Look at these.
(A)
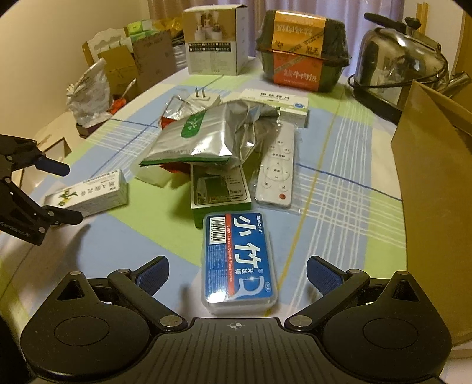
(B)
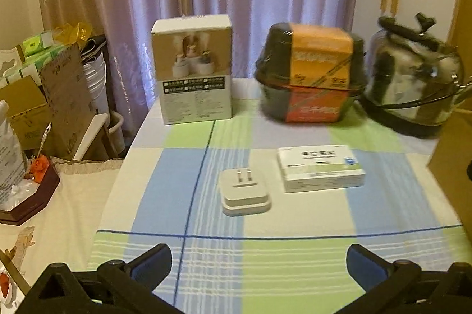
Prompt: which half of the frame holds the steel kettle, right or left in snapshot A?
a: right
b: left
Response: a

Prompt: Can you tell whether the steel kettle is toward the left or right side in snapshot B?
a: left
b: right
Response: b

